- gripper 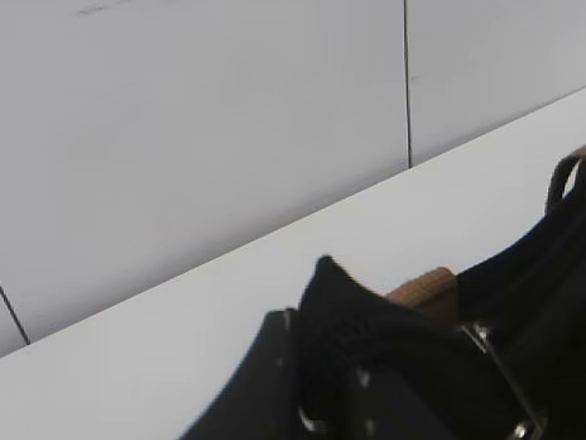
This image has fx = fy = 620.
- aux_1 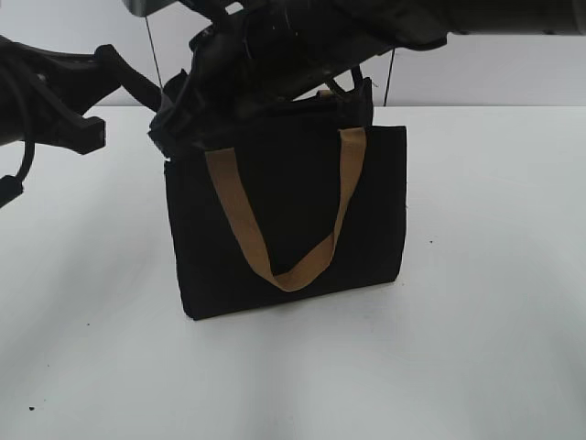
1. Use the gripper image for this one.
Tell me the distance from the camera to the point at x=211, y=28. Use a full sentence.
Measured from the camera, the point at x=211, y=28 is 467 millimeters away.
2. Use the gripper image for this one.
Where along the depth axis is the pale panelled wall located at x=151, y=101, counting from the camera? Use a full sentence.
The distance from the camera to the pale panelled wall located at x=151, y=101 is 469 millimeters.
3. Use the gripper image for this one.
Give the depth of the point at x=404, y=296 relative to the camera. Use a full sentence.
The distance from the camera to the point at x=404, y=296 is 199 millimeters.
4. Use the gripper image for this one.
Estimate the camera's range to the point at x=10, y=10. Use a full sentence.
The picture puts the point at x=10, y=10 at a depth of 393 millimeters.
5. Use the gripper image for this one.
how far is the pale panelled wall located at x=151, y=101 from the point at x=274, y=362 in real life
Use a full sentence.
From the point at x=274, y=362 to the pale panelled wall located at x=151, y=101 it is 409 millimeters.
